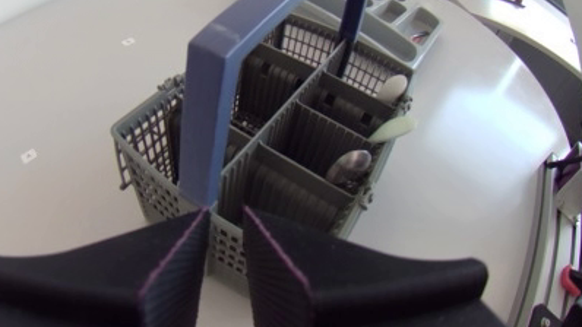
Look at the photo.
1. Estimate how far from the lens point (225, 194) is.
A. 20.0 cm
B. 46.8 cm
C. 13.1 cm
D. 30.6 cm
A
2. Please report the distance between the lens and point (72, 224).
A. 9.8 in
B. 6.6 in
A
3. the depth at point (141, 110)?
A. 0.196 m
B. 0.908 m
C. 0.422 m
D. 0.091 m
A
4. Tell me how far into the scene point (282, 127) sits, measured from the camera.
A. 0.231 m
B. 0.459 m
A
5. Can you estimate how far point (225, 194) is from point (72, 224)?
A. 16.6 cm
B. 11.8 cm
A
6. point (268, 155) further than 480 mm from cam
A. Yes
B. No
B
